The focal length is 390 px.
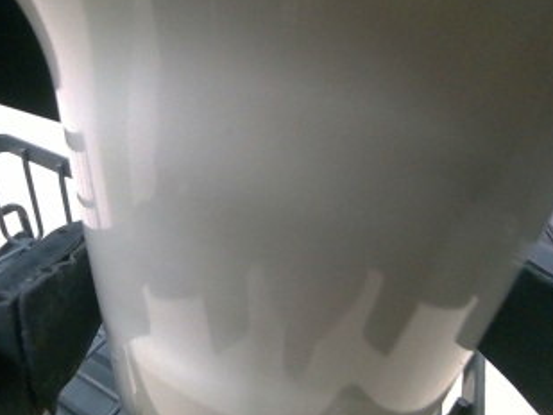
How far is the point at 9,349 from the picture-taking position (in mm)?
58

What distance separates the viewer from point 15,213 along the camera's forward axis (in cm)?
21.6

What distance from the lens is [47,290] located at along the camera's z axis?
6.2cm

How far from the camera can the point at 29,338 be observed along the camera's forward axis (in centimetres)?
5.9

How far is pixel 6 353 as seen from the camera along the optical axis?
58 millimetres

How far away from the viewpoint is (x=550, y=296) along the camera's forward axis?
0.225ft

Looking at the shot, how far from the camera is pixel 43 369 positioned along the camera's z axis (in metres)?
0.063
